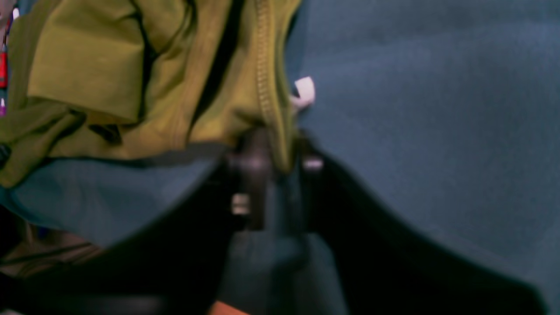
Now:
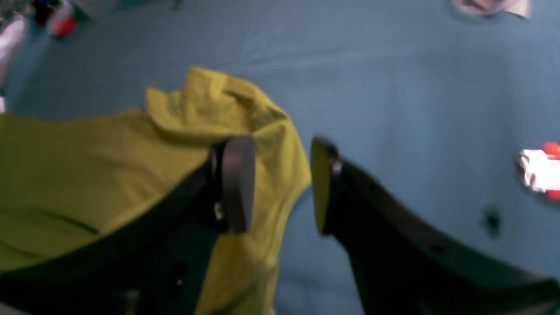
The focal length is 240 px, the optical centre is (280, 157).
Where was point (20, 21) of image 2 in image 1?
out of view
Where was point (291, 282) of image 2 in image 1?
[325, 53]
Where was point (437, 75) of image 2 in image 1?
out of view
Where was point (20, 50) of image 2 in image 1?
out of view
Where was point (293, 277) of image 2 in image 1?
[327, 44]
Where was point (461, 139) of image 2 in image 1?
out of view
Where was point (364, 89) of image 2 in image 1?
out of view
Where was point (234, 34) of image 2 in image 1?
out of view
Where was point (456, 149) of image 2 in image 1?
out of view
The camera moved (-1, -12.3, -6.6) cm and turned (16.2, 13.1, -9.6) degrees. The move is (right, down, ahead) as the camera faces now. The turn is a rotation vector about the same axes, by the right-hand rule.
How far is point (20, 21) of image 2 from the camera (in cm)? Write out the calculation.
Same point in image 1: out of view, so can't triangulate
Depth ≈ 47.0 cm
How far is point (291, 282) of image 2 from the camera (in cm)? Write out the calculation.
Same point in image 1: (325, 53)
Lens distortion: small
With the camera's turn undone = (325, 53) rotated by (-16.2, -13.1, 9.6) degrees = (278, 131)
Parallax in y = 131 - 282 = -151 px
Pixels from centre = 131 - 157 = -26 px
Depth = (focal length * move down - pixels from centre * move ahead) / parallax = (240 * (-12.3) - (-26) * (-6.6)) / (-151) = (-2952 - 171.6) / (-151) = -3123.6 / (-151) = 20.7 cm
